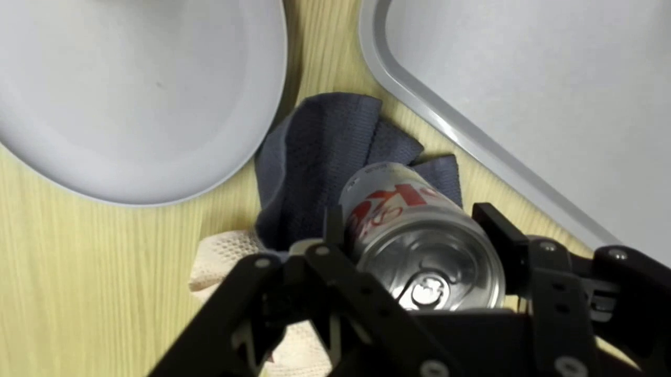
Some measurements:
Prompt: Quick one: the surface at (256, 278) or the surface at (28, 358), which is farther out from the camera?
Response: surface at (28, 358)

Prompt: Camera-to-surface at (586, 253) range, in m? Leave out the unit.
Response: 0.336

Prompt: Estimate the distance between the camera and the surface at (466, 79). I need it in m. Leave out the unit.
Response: 0.292

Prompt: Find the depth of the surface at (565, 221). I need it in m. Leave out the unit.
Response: 0.311

